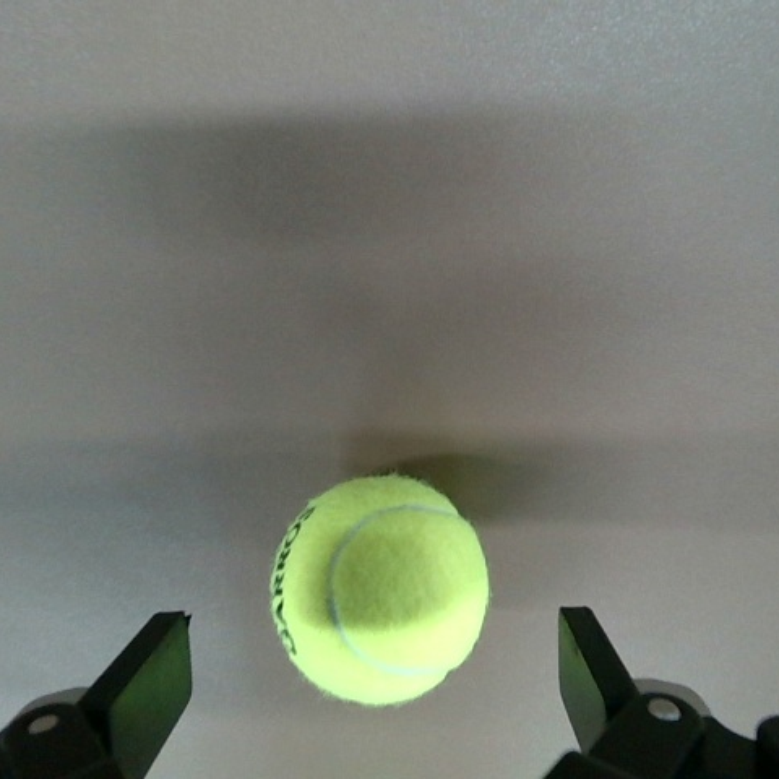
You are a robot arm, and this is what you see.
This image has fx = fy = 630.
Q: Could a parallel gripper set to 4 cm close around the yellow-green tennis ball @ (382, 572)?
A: Nope.
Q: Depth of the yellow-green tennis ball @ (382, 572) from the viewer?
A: 16.8 cm, roughly.
